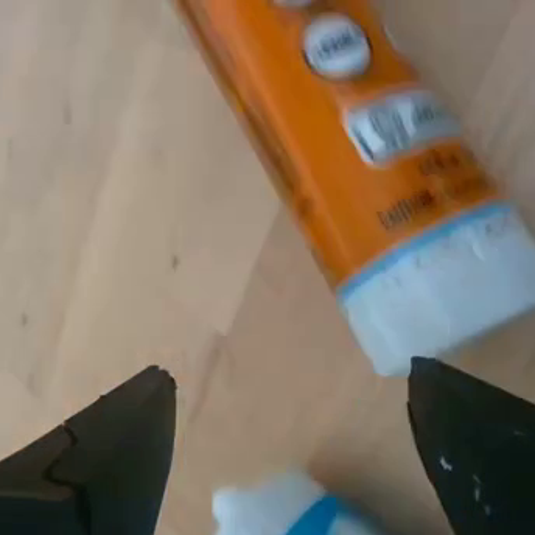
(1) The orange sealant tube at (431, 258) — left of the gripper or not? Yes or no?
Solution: no
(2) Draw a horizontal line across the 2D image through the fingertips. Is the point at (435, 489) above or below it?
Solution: below
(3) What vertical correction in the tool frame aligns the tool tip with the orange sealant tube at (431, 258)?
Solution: 2.1 cm up
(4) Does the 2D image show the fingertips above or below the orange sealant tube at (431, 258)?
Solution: below
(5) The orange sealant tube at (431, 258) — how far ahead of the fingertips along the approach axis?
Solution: 1.7 cm
